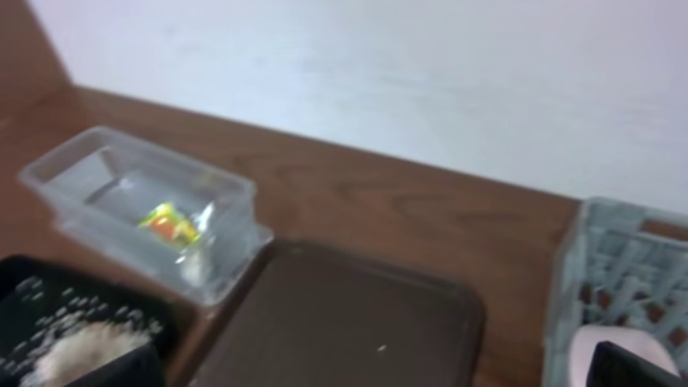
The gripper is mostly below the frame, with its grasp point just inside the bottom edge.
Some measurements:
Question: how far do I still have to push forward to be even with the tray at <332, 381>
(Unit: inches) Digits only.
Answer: 11.1

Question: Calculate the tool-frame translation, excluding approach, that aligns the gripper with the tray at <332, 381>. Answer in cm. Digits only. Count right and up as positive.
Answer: [-4.0, -27.7]

